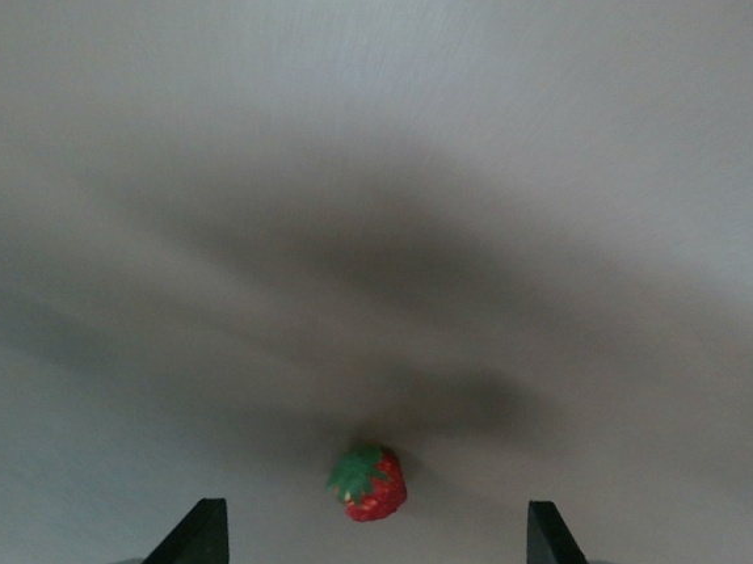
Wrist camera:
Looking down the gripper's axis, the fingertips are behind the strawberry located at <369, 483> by 0.048 meters.
